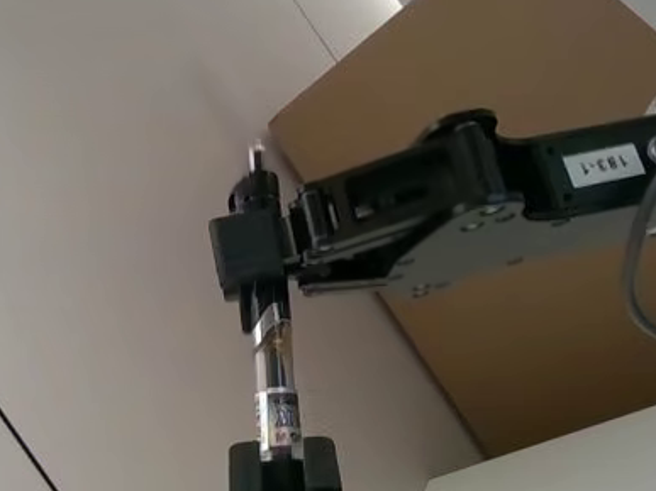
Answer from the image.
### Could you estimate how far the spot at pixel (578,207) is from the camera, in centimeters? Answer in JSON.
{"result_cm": 19.1}

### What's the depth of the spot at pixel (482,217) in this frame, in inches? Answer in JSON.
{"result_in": 6.9}

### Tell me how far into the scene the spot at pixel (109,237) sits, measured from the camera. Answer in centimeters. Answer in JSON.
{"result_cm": 64.4}

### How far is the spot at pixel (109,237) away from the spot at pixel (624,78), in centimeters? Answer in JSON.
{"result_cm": 57.4}

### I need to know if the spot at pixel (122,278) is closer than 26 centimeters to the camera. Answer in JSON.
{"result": false}

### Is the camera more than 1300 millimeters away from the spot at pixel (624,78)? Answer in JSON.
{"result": false}

